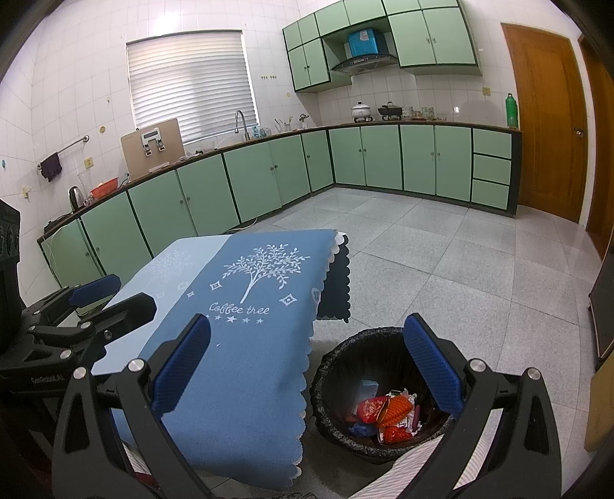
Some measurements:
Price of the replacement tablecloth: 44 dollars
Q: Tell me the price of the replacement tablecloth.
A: 44 dollars
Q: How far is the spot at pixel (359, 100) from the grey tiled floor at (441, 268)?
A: 7.9 ft
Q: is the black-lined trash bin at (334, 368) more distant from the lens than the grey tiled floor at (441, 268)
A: no
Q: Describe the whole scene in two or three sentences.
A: This is a kitchen with white tiled walls, a grey tiled floor and green cabinets running along two walls. A table with a blue cover stands in the foreground beside a bin holding some red and orange wrappers. Black gripper parts with blue pads show at the edges of the view, and there is a brown wooden door on the right.
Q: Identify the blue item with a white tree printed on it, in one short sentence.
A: It is a tablecloth with a scalloped edge.
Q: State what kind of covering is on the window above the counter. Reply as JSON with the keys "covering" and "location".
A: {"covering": "white horizontal blinds", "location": "on the window above the counter"}
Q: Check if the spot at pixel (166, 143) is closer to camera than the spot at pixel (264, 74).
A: yes
